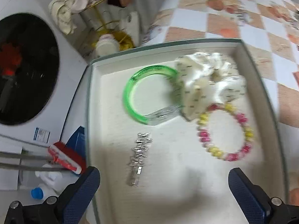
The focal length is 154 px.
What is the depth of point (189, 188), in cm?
15.8
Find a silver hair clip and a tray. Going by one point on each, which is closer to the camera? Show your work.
Silver hair clip: at (138, 159), depth ≈ 17.2 cm
Tray: at (264, 102), depth ≈ 15.1 cm
Depths: 15.1 < 17.2
Closer to the camera: tray
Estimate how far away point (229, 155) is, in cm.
16.2
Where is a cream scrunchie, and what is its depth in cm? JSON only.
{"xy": [208, 80], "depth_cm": 14.0}
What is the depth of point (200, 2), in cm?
24.7
